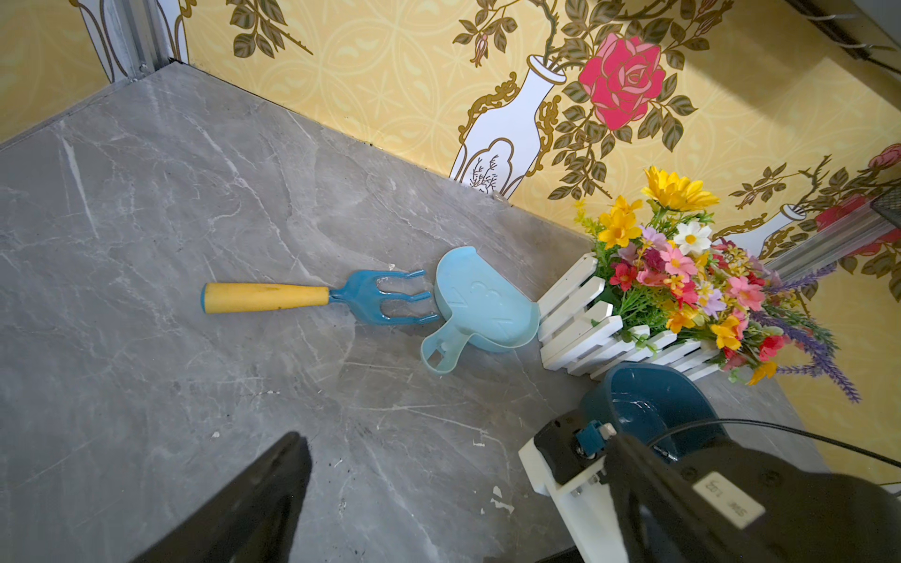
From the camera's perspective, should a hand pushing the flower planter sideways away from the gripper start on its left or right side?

left

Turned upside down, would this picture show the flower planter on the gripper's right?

no

